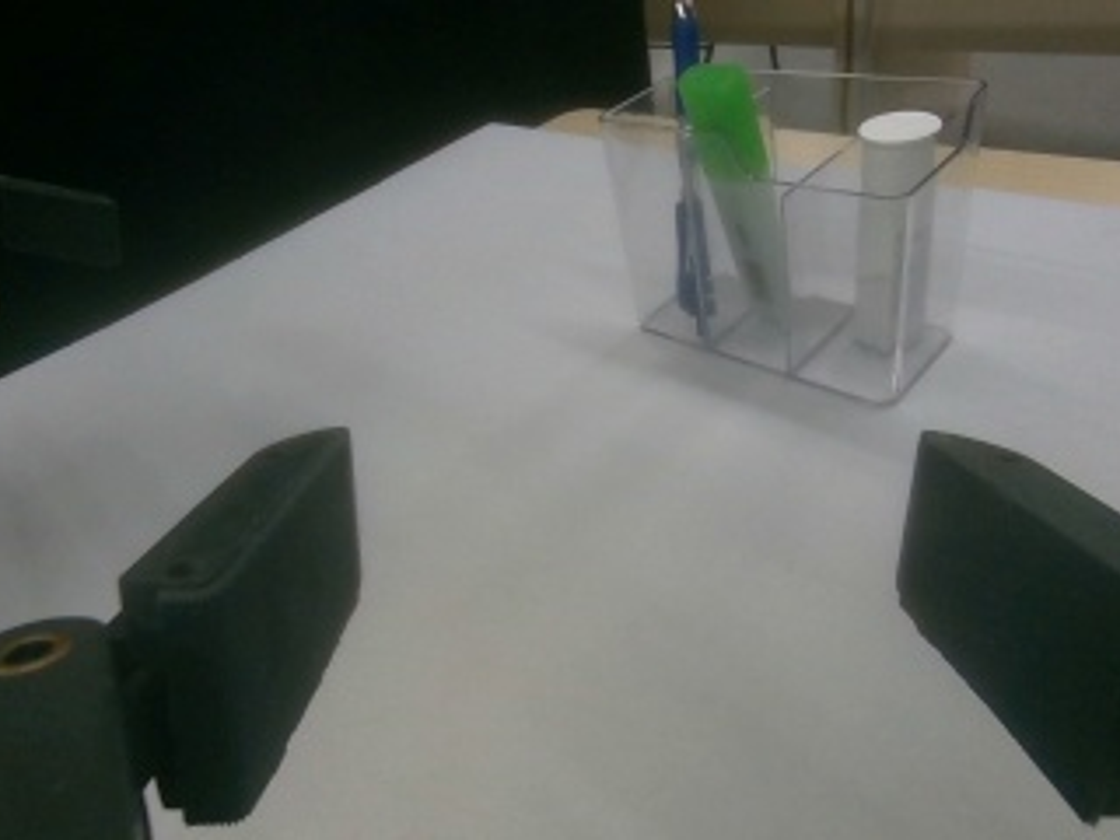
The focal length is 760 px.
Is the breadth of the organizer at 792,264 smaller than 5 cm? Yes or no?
no
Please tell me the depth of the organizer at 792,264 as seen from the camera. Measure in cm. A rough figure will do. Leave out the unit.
28
